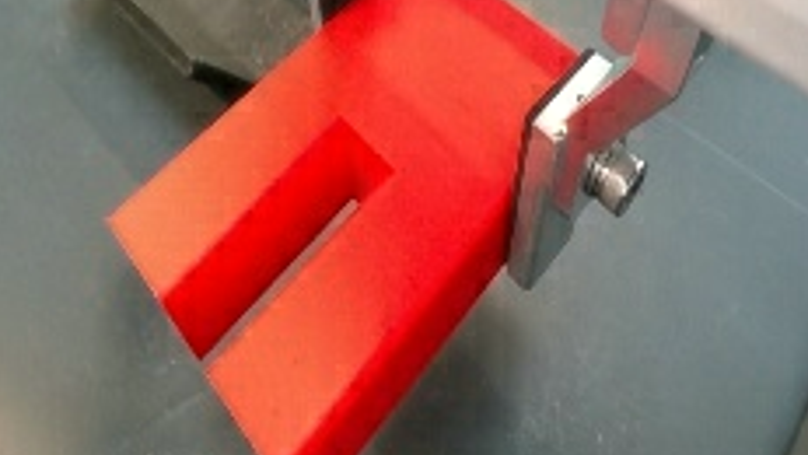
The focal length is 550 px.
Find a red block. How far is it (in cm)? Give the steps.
Location: (410, 103)
Edge pixels: (226, 116), (468, 306)
Size in the image = sqrt((468 - 226)**2 + (306 - 116)**2) = 308 px
Real size ~ 7.0 cm
Distance from the camera = focal length * real size / size in the image = 550 * 7.0 / 308 = 12.5 cm
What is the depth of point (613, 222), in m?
0.201
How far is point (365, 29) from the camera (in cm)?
14.7
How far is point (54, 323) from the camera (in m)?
0.193
